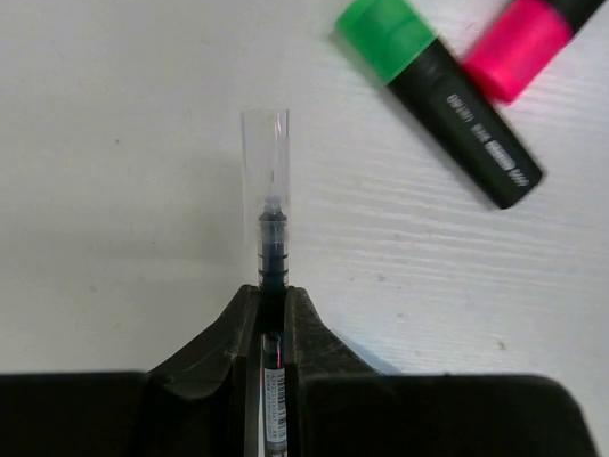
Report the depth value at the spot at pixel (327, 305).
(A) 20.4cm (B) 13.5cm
(A) 20.4cm
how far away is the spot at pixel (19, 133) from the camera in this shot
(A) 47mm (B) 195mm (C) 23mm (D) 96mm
(B) 195mm
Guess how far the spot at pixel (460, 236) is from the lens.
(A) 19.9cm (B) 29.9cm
(A) 19.9cm
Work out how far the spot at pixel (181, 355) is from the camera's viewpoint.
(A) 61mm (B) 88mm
(B) 88mm
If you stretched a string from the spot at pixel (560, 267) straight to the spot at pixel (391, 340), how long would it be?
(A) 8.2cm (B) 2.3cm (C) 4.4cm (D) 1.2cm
(A) 8.2cm
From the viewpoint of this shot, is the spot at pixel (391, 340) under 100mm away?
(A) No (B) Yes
(A) No
